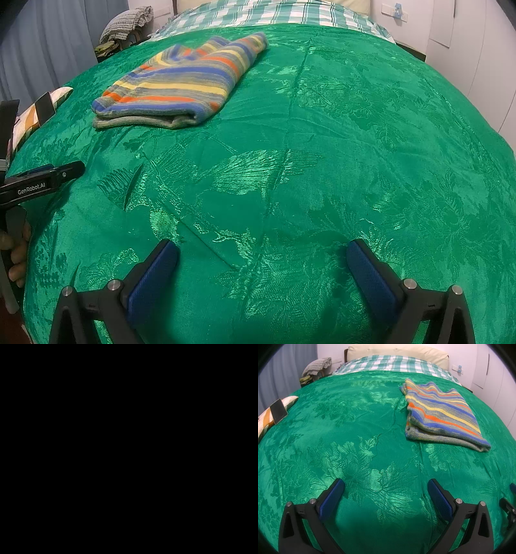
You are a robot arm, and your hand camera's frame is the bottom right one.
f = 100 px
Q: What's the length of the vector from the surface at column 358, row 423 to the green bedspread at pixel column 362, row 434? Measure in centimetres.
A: 2.8 cm
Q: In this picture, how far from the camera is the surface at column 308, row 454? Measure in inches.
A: 4.2 in
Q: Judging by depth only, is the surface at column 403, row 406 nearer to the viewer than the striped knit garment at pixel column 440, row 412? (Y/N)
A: N
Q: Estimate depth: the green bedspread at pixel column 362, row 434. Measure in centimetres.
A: 13.1 cm
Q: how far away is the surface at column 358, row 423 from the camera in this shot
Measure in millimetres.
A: 146 mm
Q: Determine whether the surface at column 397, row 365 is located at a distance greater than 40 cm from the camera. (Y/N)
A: Y
